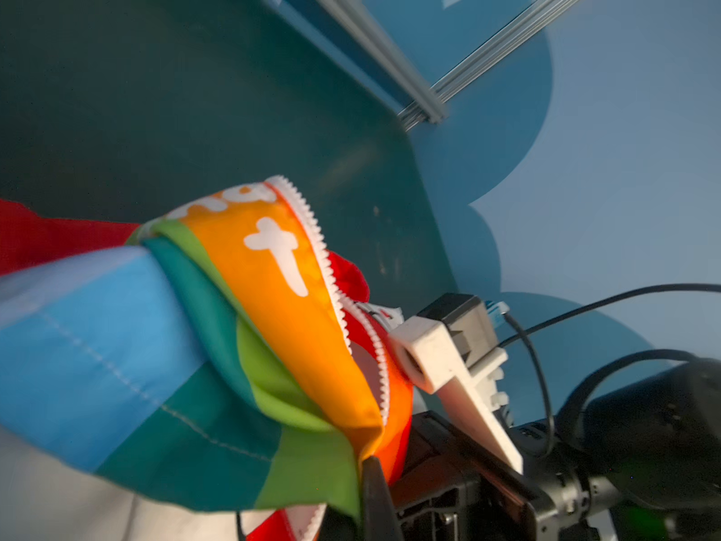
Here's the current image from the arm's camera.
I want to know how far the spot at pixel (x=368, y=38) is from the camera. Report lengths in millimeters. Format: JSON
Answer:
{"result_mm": 505}
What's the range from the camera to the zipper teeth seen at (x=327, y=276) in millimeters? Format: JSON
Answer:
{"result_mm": 110}
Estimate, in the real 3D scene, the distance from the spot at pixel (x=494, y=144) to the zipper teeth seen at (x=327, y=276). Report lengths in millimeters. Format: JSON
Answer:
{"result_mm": 731}
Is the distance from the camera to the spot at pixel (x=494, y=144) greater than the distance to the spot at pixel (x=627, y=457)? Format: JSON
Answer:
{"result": true}
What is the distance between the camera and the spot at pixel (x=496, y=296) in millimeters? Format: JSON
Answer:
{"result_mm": 724}
